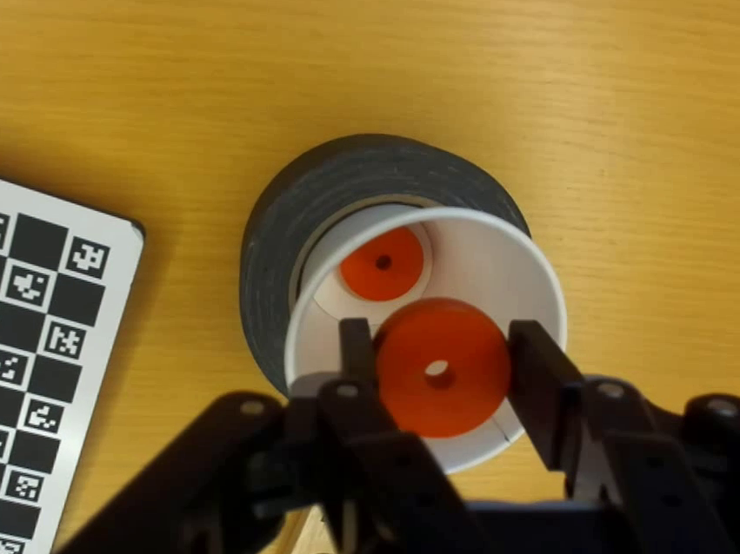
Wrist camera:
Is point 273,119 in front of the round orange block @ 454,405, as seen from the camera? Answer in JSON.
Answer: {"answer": false}
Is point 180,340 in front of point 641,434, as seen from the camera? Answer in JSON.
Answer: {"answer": false}
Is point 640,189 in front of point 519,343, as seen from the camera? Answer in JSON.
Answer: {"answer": false}
